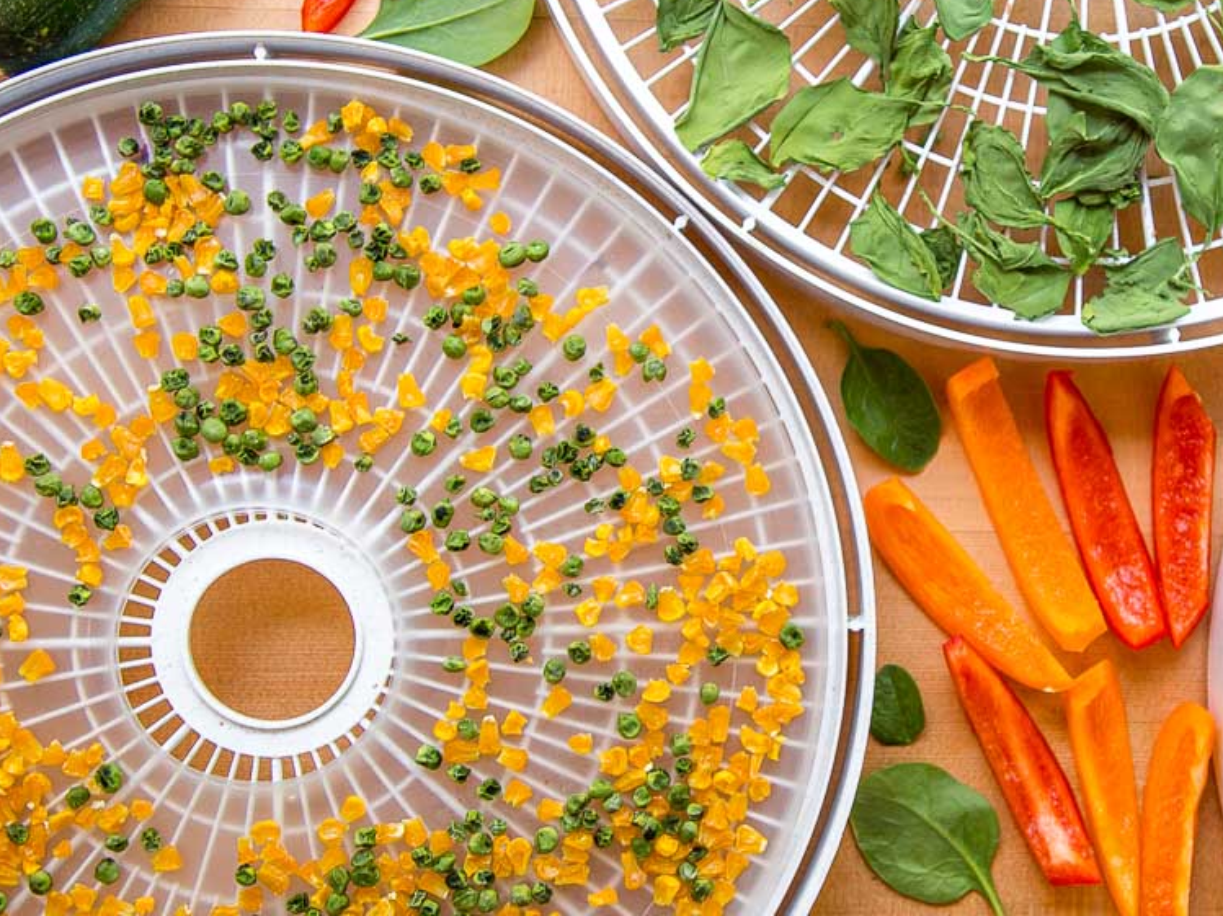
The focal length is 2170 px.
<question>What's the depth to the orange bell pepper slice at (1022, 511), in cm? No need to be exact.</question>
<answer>64 centimetres</answer>
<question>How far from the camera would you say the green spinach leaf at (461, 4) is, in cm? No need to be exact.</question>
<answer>62 centimetres</answer>
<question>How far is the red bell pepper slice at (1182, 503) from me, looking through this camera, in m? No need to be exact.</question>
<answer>0.64 metres</answer>
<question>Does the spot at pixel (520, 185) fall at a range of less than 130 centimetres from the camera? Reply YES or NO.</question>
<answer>YES</answer>
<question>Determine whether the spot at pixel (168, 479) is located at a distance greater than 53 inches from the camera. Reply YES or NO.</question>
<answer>NO</answer>
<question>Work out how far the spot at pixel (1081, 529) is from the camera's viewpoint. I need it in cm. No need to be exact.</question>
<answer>64 centimetres</answer>
